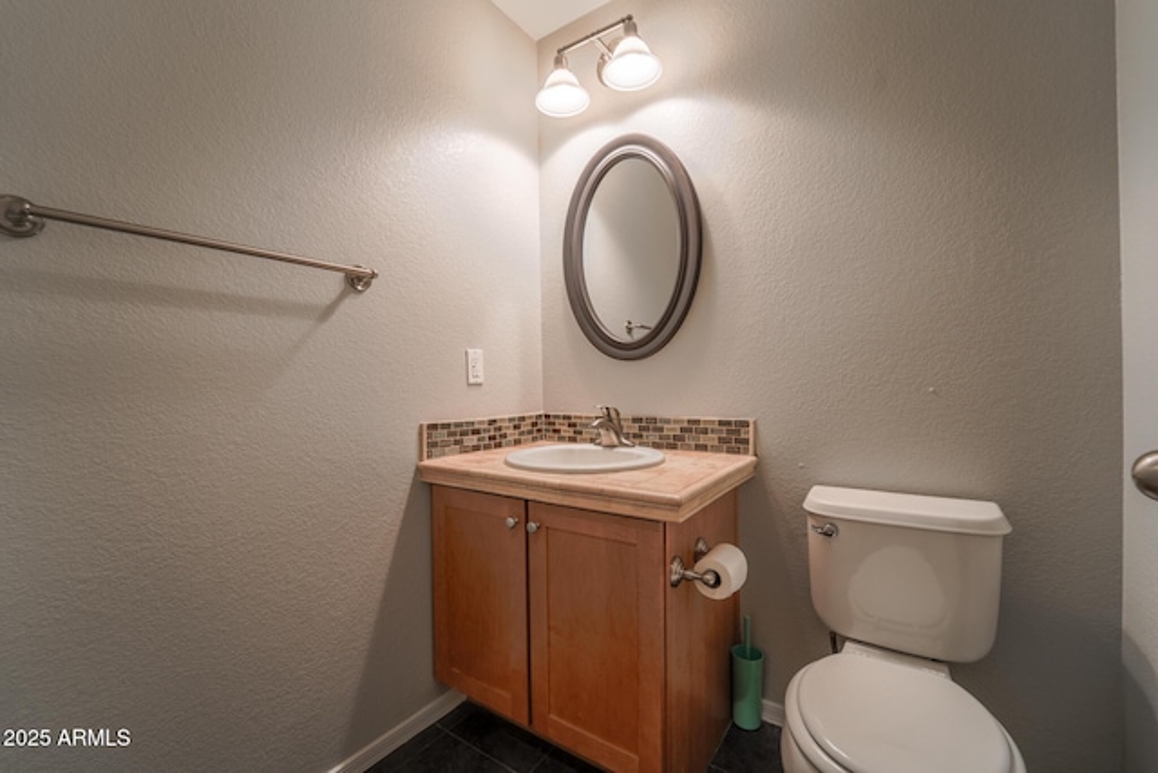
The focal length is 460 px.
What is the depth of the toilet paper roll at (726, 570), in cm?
104.5
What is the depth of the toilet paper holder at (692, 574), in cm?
103.6
